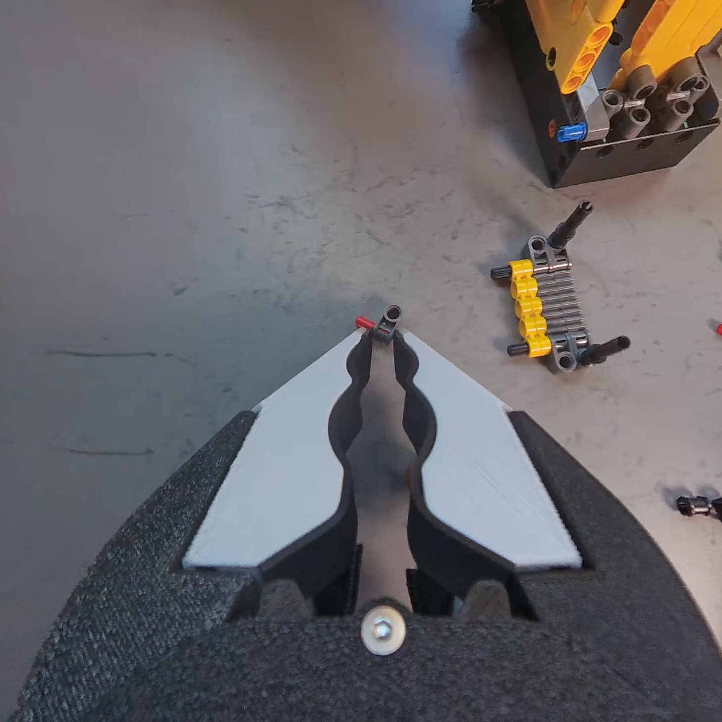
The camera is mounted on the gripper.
* **point-to-point distance the point at <534, 405>–the point at <412, 454> (centimeters):** 5.2
* **the point at <505, 323> camera depth (centimeters):** 15.8
* **depth at the point at <23, 12> (centimeters):** 19.6
* **Euclidean distance the point at <505, 323> to the point at <381, 228> (centimeters):** 6.5
* **the point at <697, 25> camera range (centimeters):** 12.1
* **measured depth of the point at <534, 405> (centimeters):** 15.1
* **viewer distance to the point at <381, 228> (centimeters):** 16.9
